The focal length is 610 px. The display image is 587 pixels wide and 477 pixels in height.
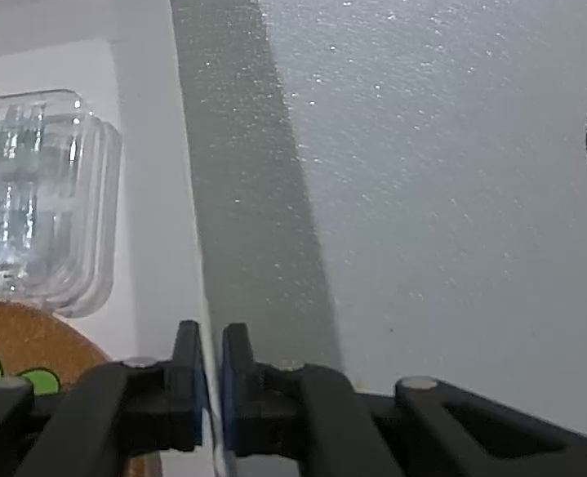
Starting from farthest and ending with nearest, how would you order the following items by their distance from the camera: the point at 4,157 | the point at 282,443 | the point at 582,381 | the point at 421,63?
the point at 421,63, the point at 4,157, the point at 582,381, the point at 282,443

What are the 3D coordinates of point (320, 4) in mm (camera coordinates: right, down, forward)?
(12, -91, 226)

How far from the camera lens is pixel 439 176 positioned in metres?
0.193

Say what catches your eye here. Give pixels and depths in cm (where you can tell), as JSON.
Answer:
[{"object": "white box", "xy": [142, 79], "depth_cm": 20.8}, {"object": "tabletop", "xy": [445, 30], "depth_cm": 22.0}, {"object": "clear plastic case", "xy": [1, 194]}]

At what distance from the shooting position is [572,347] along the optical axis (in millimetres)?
168

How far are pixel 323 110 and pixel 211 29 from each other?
0.057 metres

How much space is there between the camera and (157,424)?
94 mm

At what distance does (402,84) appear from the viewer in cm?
20.9

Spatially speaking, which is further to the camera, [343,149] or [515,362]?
[343,149]

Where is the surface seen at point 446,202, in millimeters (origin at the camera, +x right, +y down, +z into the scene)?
(49, -11, 189)

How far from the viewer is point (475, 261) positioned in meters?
0.181

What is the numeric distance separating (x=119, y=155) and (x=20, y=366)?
0.254 feet

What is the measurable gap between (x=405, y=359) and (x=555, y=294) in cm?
5.2

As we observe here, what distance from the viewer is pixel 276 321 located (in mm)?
173

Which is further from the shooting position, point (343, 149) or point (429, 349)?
point (343, 149)

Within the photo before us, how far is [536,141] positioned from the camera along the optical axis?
19.9 cm

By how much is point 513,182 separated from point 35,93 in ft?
0.562

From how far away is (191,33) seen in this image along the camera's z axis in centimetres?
22.0
